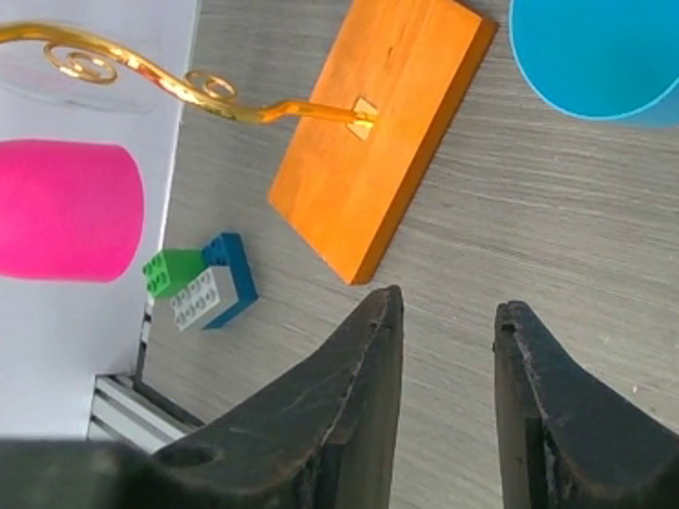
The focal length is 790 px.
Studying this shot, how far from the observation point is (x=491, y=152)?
51.0cm

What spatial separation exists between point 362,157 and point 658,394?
0.264 meters

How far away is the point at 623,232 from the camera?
0.441 metres

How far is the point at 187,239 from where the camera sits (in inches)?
30.34

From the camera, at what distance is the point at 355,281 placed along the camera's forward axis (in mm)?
581

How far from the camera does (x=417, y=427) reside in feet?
1.824

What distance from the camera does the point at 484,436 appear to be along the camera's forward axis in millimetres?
513

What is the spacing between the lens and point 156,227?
2.645 feet

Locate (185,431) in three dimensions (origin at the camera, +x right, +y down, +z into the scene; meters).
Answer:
(-0.138, 0.163, 0.766)

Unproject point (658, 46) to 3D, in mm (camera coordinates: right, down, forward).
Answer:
(150, -98, 351)

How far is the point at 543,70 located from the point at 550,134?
18.1cm

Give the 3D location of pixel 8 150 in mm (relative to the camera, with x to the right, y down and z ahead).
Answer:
(-173, -56, 448)

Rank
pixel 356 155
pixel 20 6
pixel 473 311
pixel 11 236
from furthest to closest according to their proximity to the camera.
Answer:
pixel 20 6
pixel 356 155
pixel 473 311
pixel 11 236

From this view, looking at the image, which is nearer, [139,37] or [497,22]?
[497,22]

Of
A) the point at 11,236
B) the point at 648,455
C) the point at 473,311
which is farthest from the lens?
the point at 473,311

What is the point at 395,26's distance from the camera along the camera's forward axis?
1.799 feet

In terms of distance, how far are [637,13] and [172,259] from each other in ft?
1.521

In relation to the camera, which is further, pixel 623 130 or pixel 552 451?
pixel 623 130

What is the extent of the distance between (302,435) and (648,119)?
0.234 metres

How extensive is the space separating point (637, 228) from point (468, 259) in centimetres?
12.5

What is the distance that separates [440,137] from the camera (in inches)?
21.20

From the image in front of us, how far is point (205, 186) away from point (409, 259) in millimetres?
263

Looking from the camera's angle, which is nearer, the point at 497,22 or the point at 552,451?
the point at 552,451
